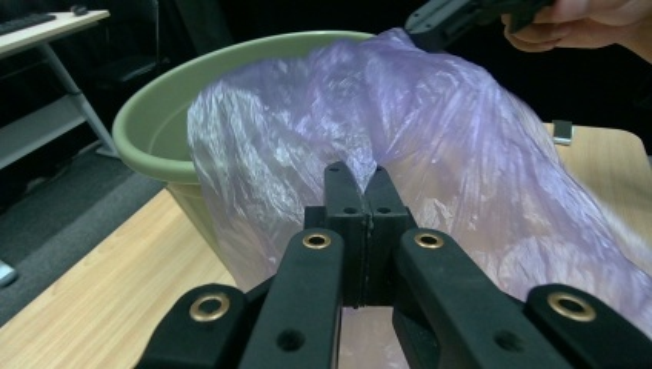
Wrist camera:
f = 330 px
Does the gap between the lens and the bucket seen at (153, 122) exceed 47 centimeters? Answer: No.
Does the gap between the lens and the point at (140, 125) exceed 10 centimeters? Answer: Yes.
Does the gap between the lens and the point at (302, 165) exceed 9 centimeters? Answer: Yes.
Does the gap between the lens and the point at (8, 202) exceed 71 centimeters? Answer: Yes.
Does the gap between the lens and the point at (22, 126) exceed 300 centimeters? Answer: No.
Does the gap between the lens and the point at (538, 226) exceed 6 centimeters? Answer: Yes.
